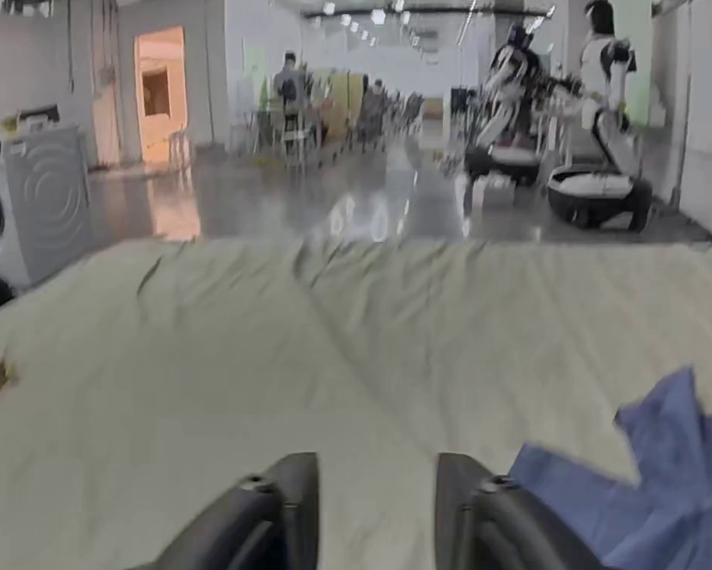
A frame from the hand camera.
From the viewpoint of this photo, the spot at pixel 279,5 is 21 ft away.
The z-distance from the camera to the spot at pixel 633,188 is 8 ft.
By my estimate, the spot at pixel 636,98 is 10 ft from the camera.
In the depth comparison of the spot at pixel 572,98 and the spot at pixel 401,379, the closer one is the spot at pixel 401,379.
